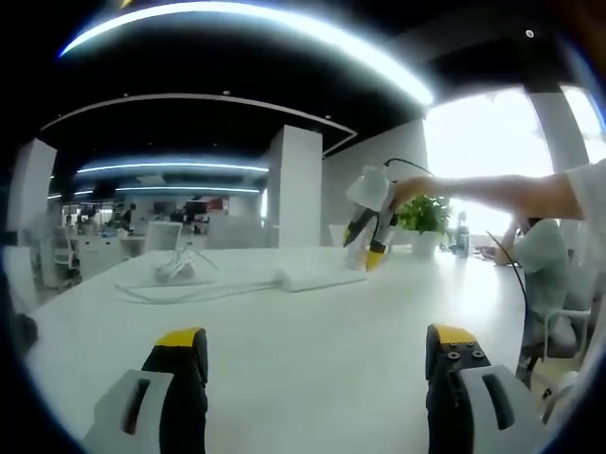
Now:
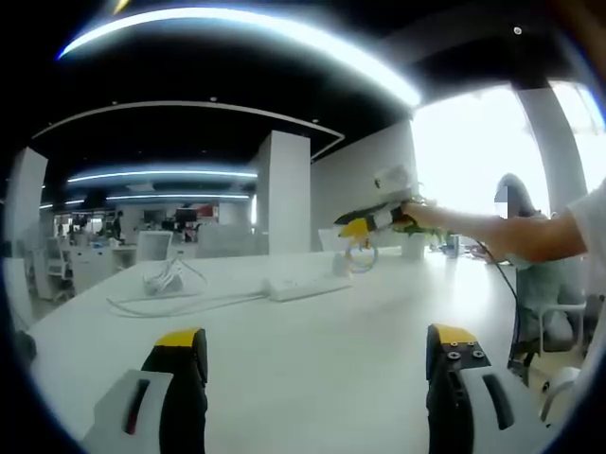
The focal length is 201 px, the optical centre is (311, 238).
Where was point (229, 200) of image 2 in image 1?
[240, 194]
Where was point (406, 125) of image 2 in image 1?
[419, 124]
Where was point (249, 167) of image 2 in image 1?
[260, 162]
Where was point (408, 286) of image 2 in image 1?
[420, 281]
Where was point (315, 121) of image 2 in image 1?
[328, 117]
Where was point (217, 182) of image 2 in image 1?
[228, 175]
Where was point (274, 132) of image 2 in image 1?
[286, 127]
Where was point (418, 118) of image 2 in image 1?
[431, 117]
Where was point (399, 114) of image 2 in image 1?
[411, 113]
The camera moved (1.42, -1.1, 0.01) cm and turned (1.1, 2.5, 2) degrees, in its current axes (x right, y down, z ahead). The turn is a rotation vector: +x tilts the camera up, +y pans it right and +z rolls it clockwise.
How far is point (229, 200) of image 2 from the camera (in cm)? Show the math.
Match in image 1: (240, 194)
Lens distortion: too large to triangulate
Estimated depth: about 470.6 cm
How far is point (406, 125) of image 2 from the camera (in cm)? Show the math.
Match in image 1: (419, 124)
Lens distortion: too large to triangulate
Estimated depth: about 218.4 cm
